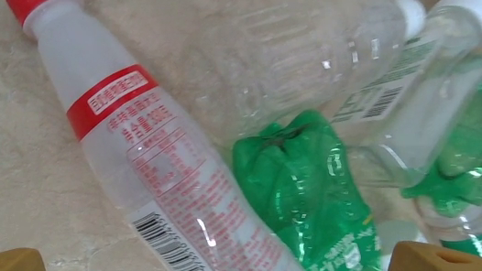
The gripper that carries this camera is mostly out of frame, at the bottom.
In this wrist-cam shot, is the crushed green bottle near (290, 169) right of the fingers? yes
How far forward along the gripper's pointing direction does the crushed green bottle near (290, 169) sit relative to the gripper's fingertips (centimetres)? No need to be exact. 9 cm ahead.
